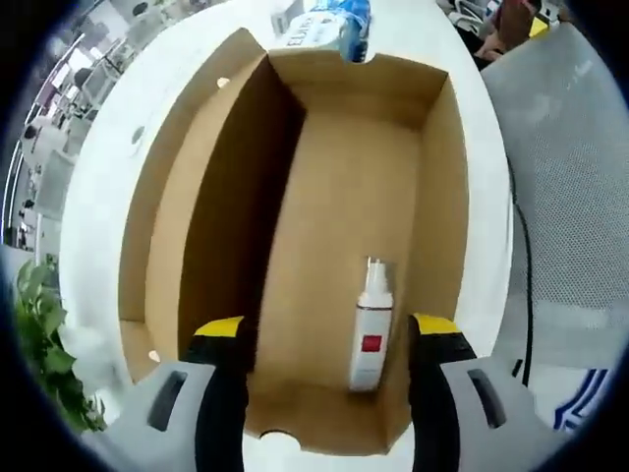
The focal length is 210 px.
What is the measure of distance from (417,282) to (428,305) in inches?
1.22

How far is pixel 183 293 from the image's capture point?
0.329 ft

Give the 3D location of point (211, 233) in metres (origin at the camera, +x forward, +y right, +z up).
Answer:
(0.123, -0.073, -0.003)

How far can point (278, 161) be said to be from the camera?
19.0 centimetres

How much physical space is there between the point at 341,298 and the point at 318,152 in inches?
5.48

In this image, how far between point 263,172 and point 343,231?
3.43 inches

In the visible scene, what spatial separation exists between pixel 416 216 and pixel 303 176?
0.113m

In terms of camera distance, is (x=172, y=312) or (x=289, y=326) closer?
(x=172, y=312)

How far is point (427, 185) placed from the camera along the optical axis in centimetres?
16.1

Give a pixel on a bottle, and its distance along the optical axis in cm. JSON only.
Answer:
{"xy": [371, 329], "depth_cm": 14.4}

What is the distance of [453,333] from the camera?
0.076 metres

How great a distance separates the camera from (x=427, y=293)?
125mm

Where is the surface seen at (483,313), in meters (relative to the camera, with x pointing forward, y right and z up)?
(0.163, 0.173, -0.092)

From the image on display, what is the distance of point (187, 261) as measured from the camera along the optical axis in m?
0.103

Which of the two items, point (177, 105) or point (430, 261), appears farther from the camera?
point (177, 105)

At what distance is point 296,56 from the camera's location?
125 millimetres

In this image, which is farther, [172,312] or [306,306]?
[306,306]

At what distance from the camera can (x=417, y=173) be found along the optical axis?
186mm

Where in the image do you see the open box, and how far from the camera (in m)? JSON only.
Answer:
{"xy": [444, 177], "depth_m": 0.125}
